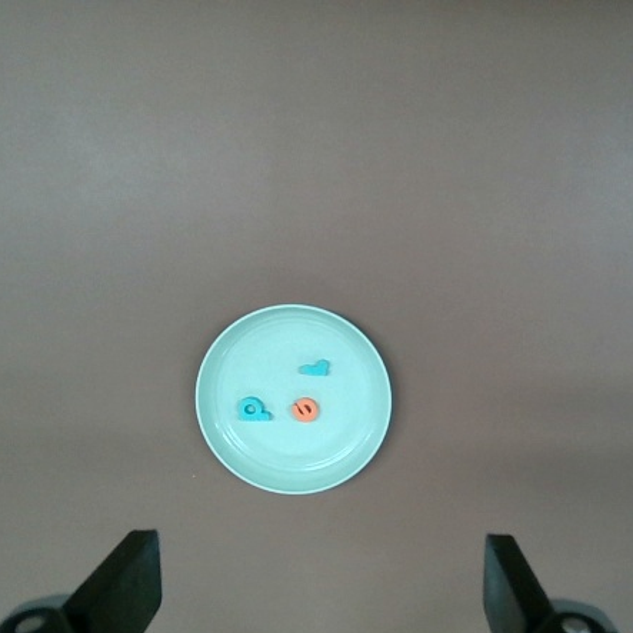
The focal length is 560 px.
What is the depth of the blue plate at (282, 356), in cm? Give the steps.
Actual span ≈ 19.8 cm
Edges: (196, 399), (390, 399)
Span in pixels = 390 - 196 = 194 px
Depth = focal length * actual span / span in pixels = 560 * 19.8 / 194 = 57.2 cm
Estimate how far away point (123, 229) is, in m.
0.559
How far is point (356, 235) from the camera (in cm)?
55.5
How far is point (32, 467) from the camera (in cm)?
60.4
